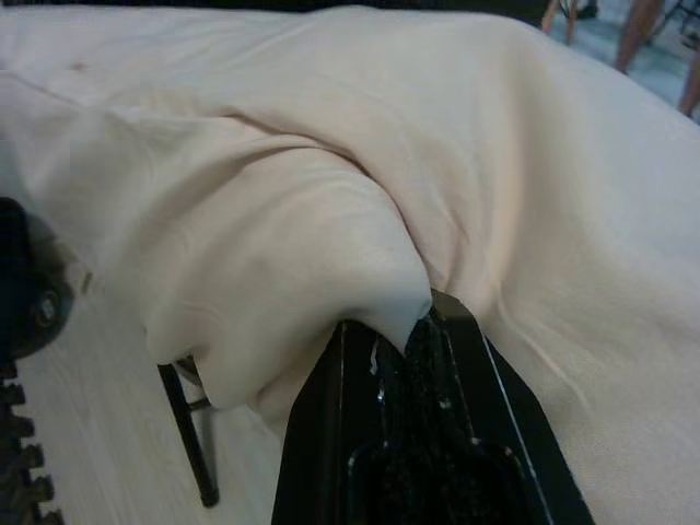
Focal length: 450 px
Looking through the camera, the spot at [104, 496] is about sixty-seven centimetres away.
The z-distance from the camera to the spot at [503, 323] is nine centimetres.
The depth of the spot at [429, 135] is eleven centimetres.
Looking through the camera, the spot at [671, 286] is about eight centimetres away.
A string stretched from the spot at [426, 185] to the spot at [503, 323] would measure four centimetres.
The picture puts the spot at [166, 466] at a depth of seventy centimetres.
